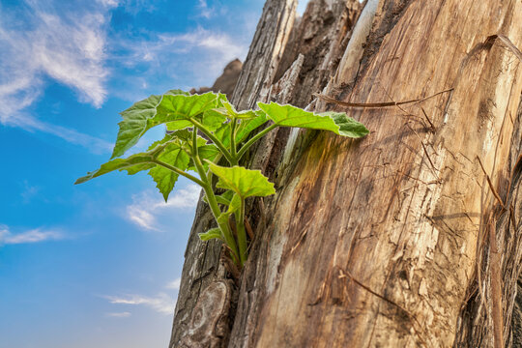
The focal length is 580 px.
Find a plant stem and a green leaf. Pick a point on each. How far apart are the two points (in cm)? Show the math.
Plant stem: pixel (213, 199), depth ≈ 41.3 cm
Green leaf: pixel (313, 120), depth ≈ 39.4 cm
Offset across the image ≈ 9.0 cm
Depth offset = 41.3 - 39.4 = 1.9 cm
Total distance = √(offset across the image² + depth offset²) = √(9.0² + 1.9²) = 9.2 cm
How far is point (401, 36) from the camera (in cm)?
45.9
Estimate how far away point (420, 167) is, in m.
0.39
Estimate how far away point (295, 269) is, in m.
0.37
